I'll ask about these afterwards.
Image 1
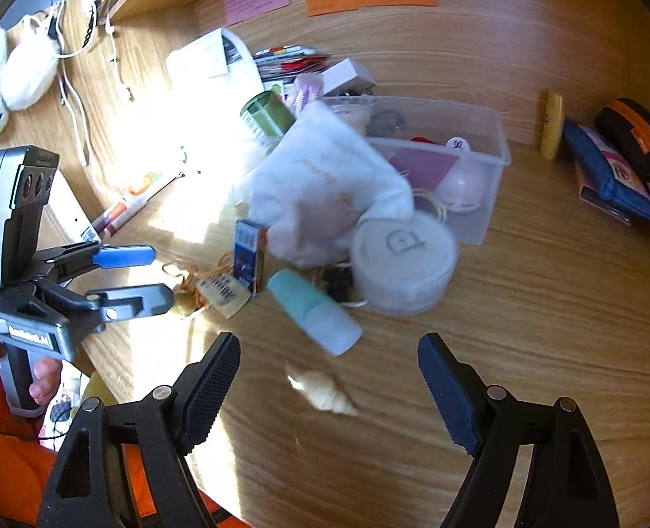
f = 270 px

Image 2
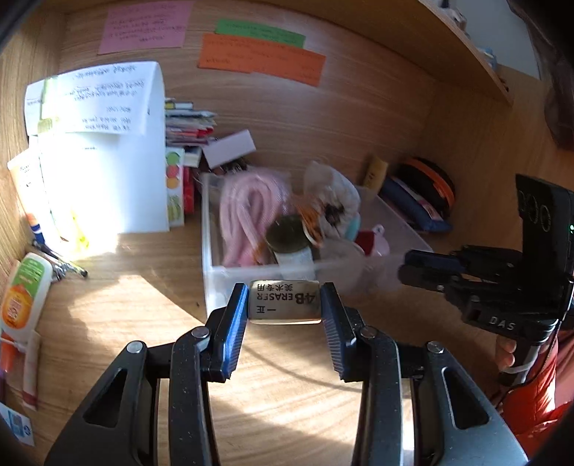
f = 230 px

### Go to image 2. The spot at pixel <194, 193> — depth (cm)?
31 centimeters

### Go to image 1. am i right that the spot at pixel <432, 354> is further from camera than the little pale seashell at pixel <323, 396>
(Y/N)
N

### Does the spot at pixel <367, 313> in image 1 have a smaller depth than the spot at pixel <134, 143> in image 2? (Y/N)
Y

